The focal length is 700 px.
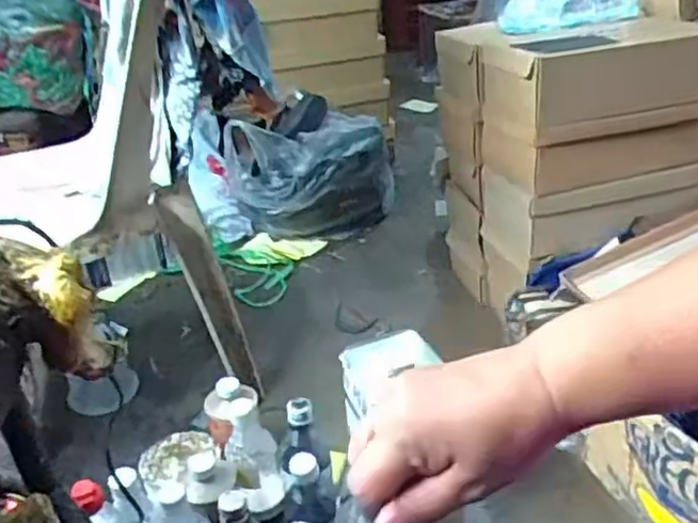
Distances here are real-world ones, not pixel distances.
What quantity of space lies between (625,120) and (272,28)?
1.050 metres

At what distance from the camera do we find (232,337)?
1.095 meters

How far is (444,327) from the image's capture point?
131.3 centimetres

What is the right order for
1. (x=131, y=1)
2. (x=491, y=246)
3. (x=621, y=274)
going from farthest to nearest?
(x=491, y=246), (x=621, y=274), (x=131, y=1)

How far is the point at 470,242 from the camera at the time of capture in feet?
4.232

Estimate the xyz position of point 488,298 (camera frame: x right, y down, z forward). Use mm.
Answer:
(257, 68, 1291)

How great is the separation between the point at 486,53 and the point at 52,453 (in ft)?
3.039

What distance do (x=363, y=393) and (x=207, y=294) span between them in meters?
0.326

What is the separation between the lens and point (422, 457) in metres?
0.338

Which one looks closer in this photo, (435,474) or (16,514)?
(435,474)

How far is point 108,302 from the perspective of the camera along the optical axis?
1.472 m

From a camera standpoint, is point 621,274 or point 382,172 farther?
point 382,172

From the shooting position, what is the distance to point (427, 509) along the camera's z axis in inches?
13.34

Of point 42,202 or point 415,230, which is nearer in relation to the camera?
point 42,202

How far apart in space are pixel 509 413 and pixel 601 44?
2.681 feet

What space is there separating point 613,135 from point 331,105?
0.923m

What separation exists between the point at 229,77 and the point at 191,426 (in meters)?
0.547

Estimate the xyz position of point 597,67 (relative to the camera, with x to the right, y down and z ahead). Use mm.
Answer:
(347, -271, 976)

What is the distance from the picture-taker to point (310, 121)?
184.3cm

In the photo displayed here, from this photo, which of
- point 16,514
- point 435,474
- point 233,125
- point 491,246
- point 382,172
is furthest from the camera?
point 382,172

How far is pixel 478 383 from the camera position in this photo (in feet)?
1.156

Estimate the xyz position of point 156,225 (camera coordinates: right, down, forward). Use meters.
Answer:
(-0.253, -0.047, 0.916)

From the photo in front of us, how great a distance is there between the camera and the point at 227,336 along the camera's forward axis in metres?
1.089
